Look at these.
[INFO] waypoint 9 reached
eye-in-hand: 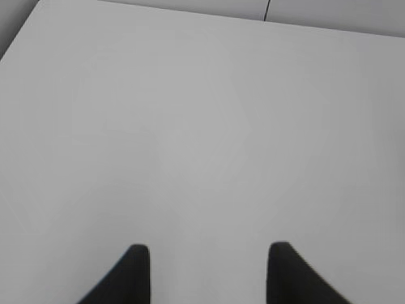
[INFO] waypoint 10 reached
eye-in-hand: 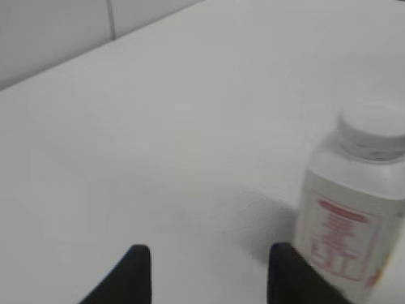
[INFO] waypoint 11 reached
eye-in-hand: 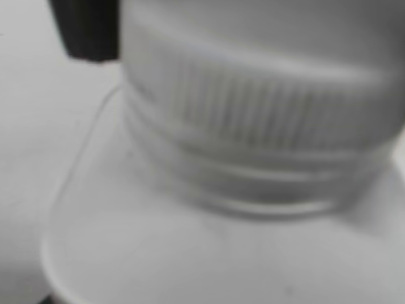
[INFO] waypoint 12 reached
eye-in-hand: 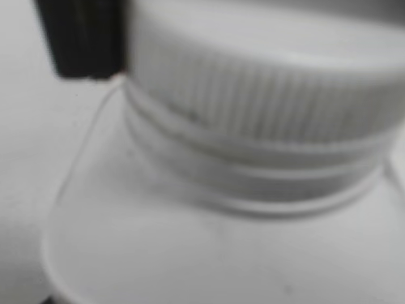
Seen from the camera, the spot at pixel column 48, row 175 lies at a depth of 7.4 inches.
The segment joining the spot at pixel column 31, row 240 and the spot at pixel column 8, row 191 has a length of 1.2 inches.
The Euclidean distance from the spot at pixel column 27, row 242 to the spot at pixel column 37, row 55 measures 5.7 inches.
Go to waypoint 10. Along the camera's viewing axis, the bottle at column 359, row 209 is 8.2 inches out.
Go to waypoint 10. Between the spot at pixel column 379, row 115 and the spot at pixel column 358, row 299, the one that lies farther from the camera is the spot at pixel column 358, row 299.
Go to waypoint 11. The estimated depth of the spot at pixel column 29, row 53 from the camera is 10.3 inches.
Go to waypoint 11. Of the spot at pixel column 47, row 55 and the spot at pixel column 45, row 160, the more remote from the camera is the spot at pixel column 47, row 55.
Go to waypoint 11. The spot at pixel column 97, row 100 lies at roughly 9.0 inches from the camera.
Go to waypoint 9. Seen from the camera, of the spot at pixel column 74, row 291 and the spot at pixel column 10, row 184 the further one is the spot at pixel column 10, row 184.
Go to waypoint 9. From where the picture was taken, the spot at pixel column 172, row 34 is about 25.6 inches away.
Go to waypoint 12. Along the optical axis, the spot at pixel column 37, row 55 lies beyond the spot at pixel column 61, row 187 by 3.2 inches.
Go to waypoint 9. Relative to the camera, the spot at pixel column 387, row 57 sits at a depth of 25.6 inches.
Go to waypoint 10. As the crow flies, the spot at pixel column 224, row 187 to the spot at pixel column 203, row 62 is 9.4 inches.
